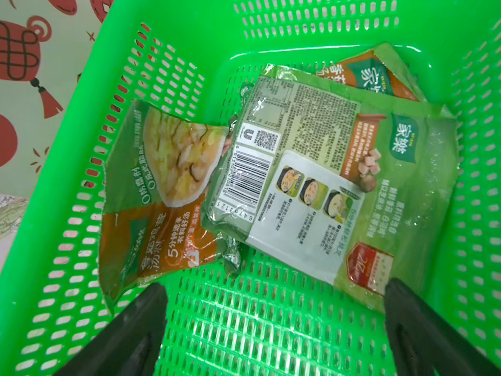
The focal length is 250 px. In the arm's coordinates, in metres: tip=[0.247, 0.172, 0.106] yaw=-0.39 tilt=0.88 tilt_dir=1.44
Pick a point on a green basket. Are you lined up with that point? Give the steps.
Green basket: at (497, 49)
Going straight down, the gripper lands at: (308, 279)
Offset right in the image ~ 0.114 m
Offset up in the image ~ 0.107 m
Image right, in the arm's axes = (cos(yaw), sin(yaw)) = (cos(-0.39), sin(-0.39)) = (0.925, -0.380)
Image up, in the arm's axes = (-sin(yaw), cos(yaw)) = (0.380, 0.925)
Move = offset right * image right + offset up * image up = 0.114 * (0.925, -0.380) + 0.107 * (0.380, 0.925) = (0.146, 0.056) m
New position = tip + move = (0.247, 0.172) + (0.146, 0.056) = (0.393, 0.228) m
Length of the move = sqrt(0.146**2 + 0.056**2) = 0.156 m
Lined up (within 0.02 m)? 0.156 >= 0.02, so no
